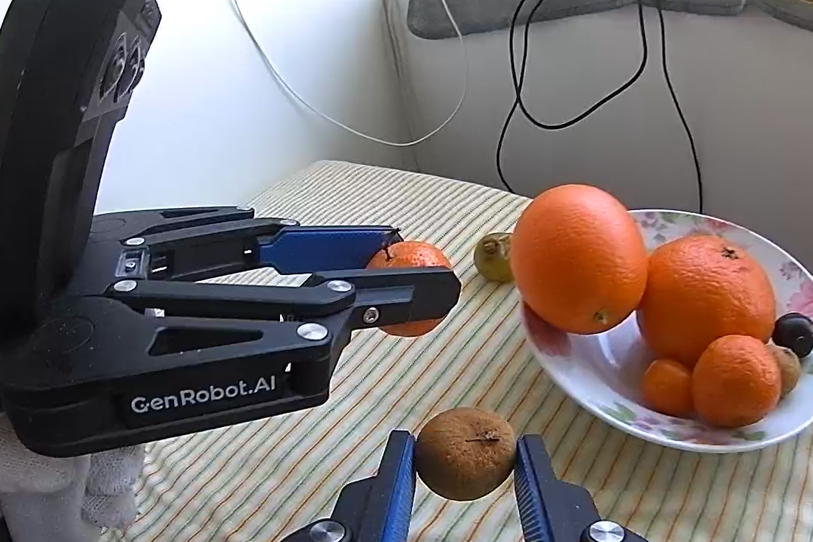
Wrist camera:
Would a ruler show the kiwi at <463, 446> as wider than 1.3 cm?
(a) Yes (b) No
(a) Yes
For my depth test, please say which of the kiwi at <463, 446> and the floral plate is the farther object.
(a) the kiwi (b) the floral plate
(b) the floral plate
